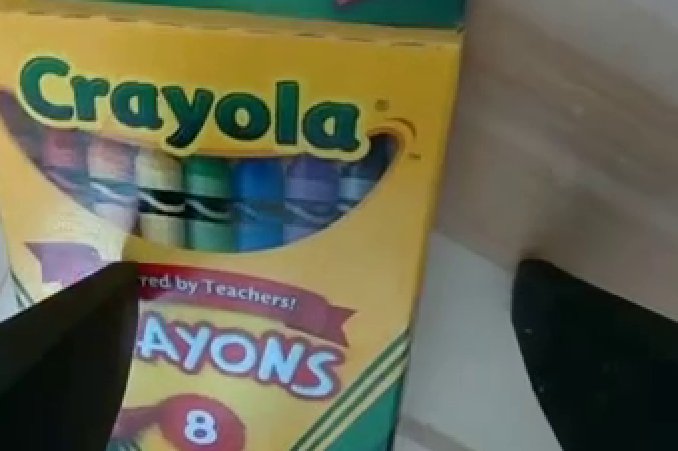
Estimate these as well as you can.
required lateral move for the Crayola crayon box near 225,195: left
